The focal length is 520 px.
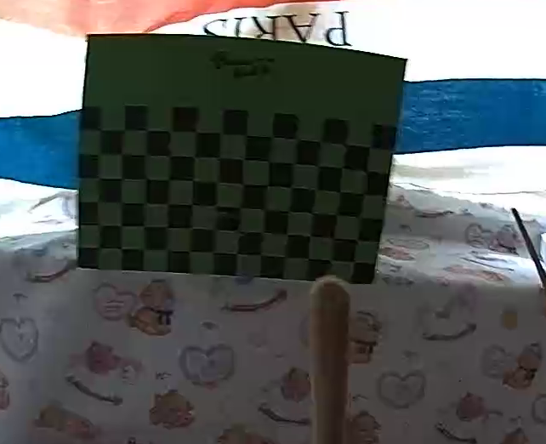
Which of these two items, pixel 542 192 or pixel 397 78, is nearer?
pixel 397 78

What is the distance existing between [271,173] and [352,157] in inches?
1.73

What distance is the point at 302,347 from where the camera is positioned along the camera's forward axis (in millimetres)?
327

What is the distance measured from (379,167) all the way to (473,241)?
0.636ft

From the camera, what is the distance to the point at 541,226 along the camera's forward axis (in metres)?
0.44

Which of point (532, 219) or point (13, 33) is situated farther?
point (532, 219)

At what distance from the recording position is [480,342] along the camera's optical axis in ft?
1.10

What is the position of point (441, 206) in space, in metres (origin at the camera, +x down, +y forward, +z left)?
(-0.017, 0.433, -0.143)

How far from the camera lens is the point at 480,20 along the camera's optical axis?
0.40 m

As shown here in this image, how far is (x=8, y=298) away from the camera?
0.31 metres

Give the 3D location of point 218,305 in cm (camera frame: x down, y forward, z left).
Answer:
(5.1, 31.7, 3.4)

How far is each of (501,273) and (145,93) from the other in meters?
0.27

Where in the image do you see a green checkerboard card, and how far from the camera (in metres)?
[238, 158], 0.278 metres

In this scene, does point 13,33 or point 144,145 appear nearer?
point 144,145

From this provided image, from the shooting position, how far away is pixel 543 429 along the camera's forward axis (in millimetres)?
354

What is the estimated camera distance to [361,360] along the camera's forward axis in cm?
33.2

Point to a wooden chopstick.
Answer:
[327, 362]

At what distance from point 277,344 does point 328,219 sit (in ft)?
0.30

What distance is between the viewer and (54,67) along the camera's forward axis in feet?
1.06
